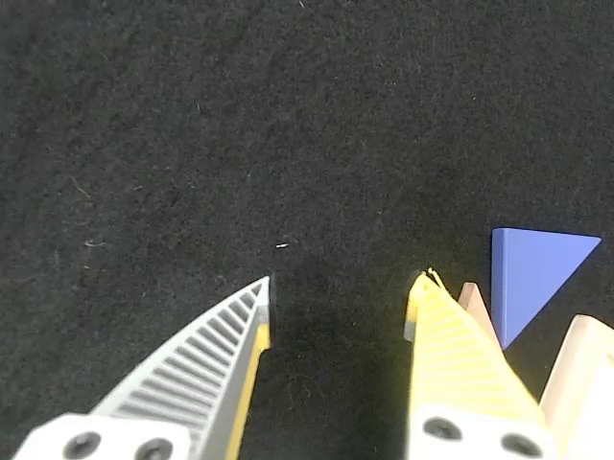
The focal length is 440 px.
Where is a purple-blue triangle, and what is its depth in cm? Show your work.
Location: (532, 264)
Opposite edges: (491, 240), (554, 295)
Size in pixels = sqrt((554 - 491)^2 + (295 - 240)^2) = 84 px
True size ≈ 3.3 cm
Distance from the camera = focal length * true size / size in pixels = 440 * 3.3 / 84 = 17.3 cm
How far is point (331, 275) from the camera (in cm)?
16.1
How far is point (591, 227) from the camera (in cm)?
18.8
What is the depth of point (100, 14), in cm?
15.1
